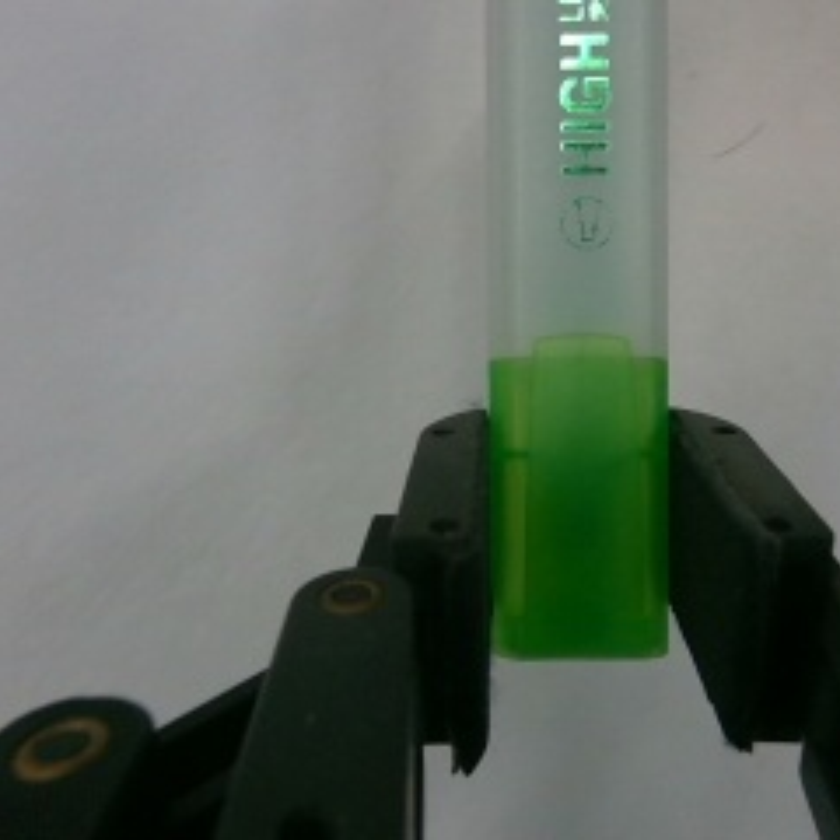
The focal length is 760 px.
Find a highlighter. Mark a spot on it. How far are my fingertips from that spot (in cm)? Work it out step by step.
Where the fingertips would meet: pixel (579, 470), depth: about 11.4 cm
Highlighter: pixel (579, 78), depth: about 8.3 cm
Forward = object depth - fingertip depth = 8.3 - 11.4 = -3.1 cm
Right of the fingertips: about -0.2 cm
Down from the fingertips: about -4.5 cm
Straight-line distance = sqrt(forward^2 + right^2 + down^2) = sqrt((-3.1)^2 + (-0.2)^2 + (-4.5)^2) = 5.5 cm
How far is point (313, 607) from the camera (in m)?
0.067
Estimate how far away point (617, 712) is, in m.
0.150
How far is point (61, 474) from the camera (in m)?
0.137
